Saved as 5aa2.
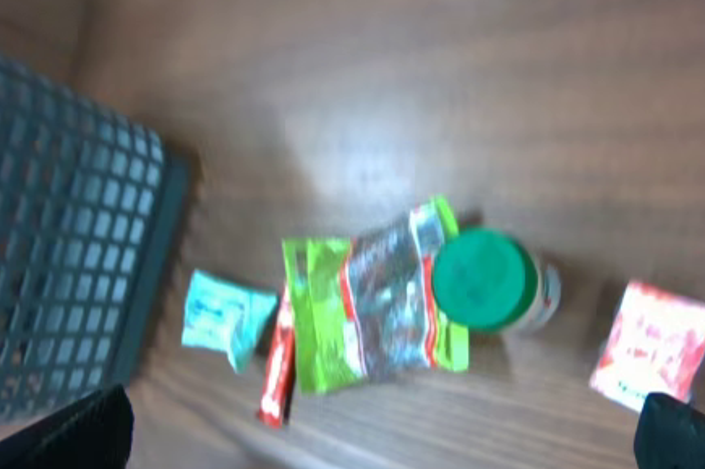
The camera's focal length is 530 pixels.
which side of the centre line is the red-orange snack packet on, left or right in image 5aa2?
Right.

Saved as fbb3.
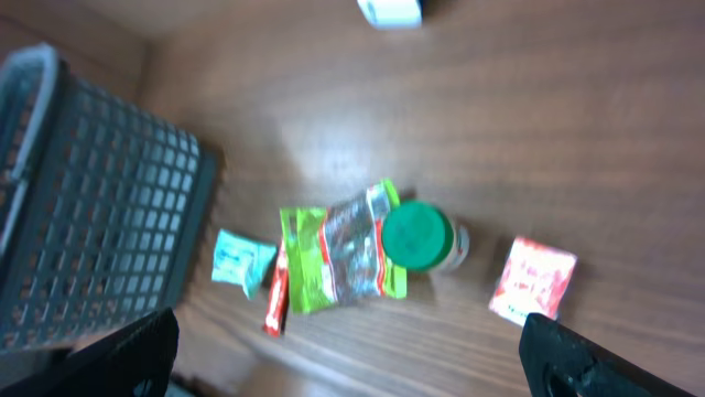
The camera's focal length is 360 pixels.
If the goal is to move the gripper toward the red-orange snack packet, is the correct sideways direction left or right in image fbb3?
Right.

